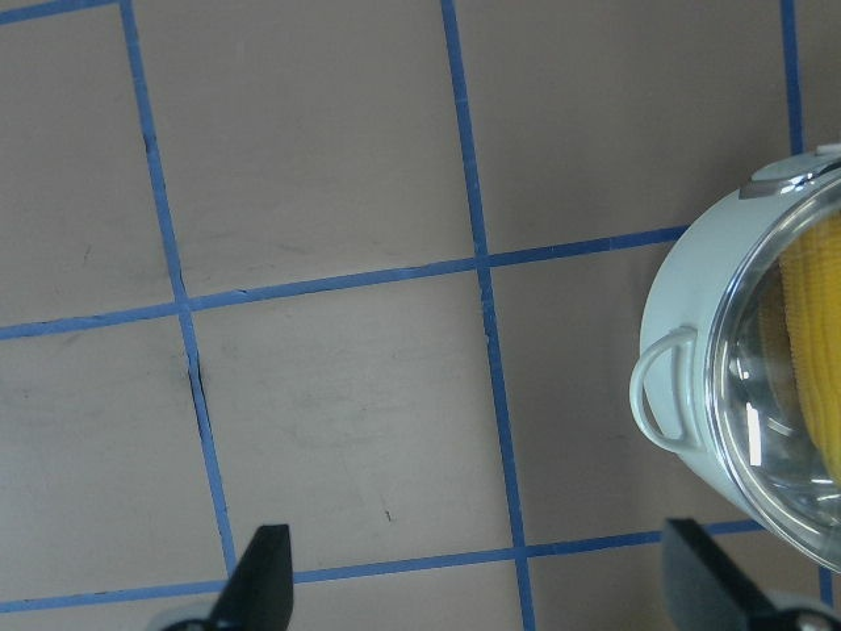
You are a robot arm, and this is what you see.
to get to the corn at (810, 262), which way does the gripper go and how far on each axis
In inches, please. Number only. Positive means right and down and forward.
[8.7, -2.7, 8.5]

